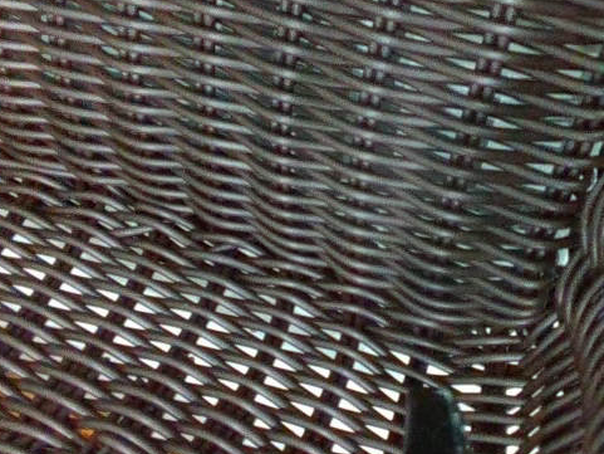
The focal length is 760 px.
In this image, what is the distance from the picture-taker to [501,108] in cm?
20.3

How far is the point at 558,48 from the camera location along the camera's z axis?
0.19 metres

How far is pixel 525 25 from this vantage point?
7.53 inches

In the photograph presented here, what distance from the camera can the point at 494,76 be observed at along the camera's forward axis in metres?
0.20

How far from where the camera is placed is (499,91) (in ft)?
0.66

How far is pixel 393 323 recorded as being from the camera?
24.4 centimetres

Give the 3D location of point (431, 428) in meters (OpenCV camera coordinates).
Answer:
(0.018, 0.028, 0.108)

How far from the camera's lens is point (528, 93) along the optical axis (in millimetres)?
199

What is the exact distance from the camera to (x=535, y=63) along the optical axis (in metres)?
0.19

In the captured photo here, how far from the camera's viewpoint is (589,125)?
19.9cm
